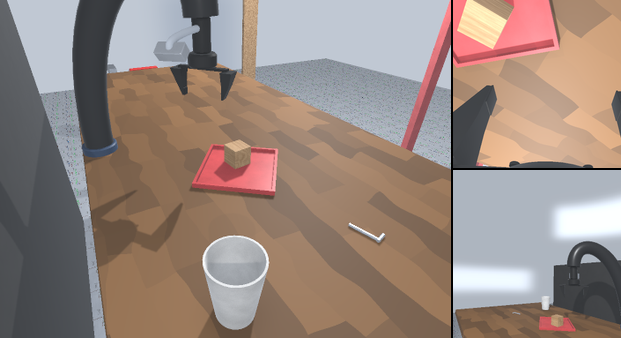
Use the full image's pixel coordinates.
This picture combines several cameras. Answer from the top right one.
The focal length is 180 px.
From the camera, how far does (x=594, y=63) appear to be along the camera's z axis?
1.010ft

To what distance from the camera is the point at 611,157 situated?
19.97 inches

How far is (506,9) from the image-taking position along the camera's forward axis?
0.241 metres

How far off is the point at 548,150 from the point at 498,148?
5.51 inches

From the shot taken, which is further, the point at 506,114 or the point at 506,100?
the point at 506,114

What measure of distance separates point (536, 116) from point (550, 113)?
0.114 feet

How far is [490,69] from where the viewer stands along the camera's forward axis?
33.8cm

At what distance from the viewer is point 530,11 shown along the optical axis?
0.850 ft

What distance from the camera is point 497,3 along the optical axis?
0.238 m

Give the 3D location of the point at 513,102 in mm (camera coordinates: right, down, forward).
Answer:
(-49, 39, 391)

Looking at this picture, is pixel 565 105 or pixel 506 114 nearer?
pixel 565 105

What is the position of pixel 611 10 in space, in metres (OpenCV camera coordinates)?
(0.103, -0.102, 0.248)

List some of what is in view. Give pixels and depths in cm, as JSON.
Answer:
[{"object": "block", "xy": [484, 20], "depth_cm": 22.5}]

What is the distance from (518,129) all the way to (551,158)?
159mm

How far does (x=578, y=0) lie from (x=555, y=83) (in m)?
0.154

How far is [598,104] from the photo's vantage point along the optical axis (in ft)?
1.222

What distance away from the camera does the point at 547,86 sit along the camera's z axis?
35.2 cm
